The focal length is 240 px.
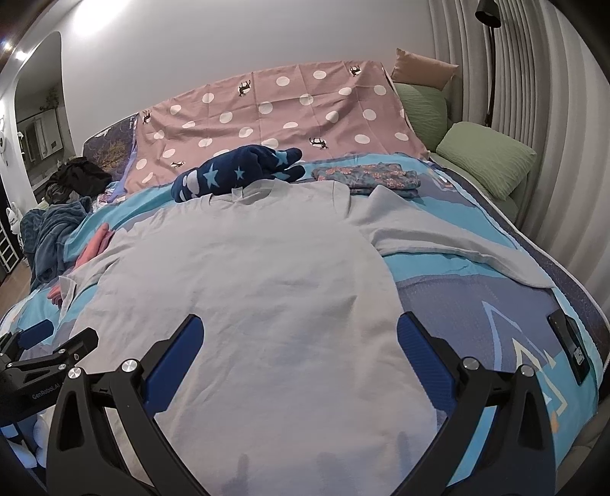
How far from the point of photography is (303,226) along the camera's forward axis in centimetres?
34.3

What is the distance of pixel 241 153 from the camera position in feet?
1.442

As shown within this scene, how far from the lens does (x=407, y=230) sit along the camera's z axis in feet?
1.019

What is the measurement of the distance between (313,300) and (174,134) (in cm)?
117.4

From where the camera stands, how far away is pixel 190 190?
54.7 centimetres

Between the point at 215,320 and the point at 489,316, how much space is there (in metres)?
0.298

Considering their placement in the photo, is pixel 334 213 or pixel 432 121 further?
pixel 432 121

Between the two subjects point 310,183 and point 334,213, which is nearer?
point 334,213

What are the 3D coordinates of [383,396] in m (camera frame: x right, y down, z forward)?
(0.061, 0.112, 0.145)

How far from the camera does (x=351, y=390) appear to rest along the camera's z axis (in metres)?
0.155

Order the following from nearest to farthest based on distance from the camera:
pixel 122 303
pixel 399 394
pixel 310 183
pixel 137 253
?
1. pixel 399 394
2. pixel 122 303
3. pixel 137 253
4. pixel 310 183

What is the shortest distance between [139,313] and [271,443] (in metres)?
0.218

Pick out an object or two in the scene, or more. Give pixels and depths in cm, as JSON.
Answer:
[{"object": "folded flowery cloth", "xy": [366, 177], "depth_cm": 44.4}]

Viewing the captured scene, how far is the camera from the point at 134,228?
410mm

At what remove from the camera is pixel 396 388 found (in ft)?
0.486

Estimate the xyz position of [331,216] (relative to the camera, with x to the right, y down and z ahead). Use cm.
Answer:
(4.3, -5.0, 36.3)

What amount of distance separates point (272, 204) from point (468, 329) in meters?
0.360

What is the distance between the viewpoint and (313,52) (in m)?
0.971
